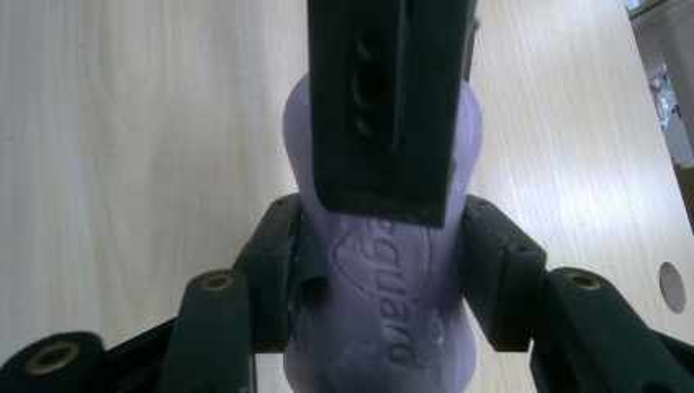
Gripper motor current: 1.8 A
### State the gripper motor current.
The gripper motor current is 1.8 A.

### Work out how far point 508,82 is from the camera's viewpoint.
11.5 in.

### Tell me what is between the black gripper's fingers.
A purple bar of soap with raised lettering is between the gripper's fingers.

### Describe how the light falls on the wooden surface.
The light is brightest on the right side of the wooden surface, where it makes a pale, glossy glare.

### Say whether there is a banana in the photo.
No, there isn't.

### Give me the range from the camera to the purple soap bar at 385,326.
2.9 in.

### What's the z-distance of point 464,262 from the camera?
3.2 in.

